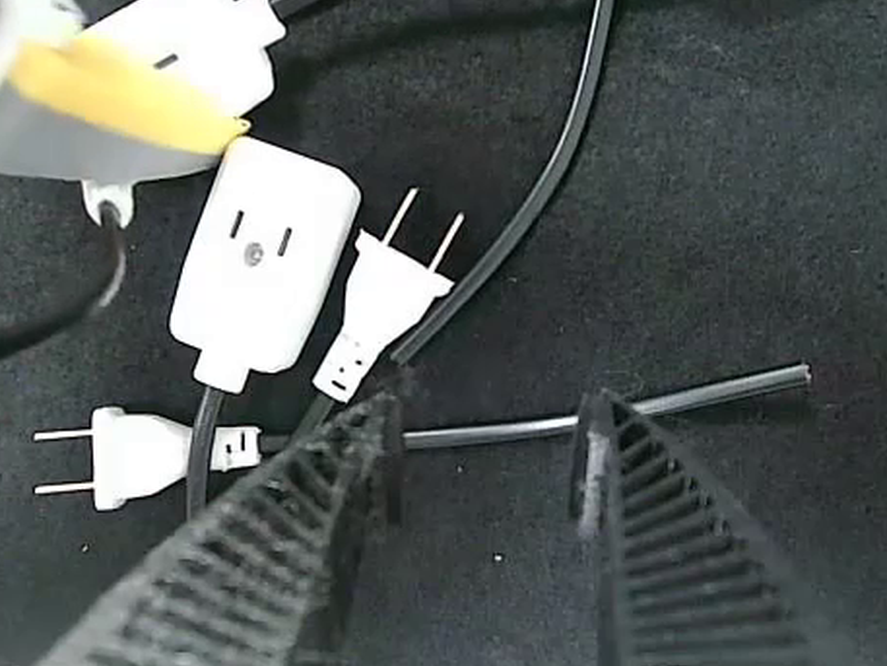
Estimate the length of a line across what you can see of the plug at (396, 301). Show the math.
Actual size ≈ 1.9 cm
Endpoints: (346, 285), (425, 310)
Size in pixels = √((425 - 346)² + (310 - 285)²) = 83 px
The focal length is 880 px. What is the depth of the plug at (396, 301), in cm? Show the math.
Distance = focal length × actual size / size in pixels = 880 × 1.9 / 83 = 20.1 cm
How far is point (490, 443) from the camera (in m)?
0.21
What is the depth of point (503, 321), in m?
0.21
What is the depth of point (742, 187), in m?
0.20
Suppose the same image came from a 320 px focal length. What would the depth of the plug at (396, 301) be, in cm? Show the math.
Distance = focal length × actual size / size in pixels = 320 × 1.9 / 83 = 7.3 cm
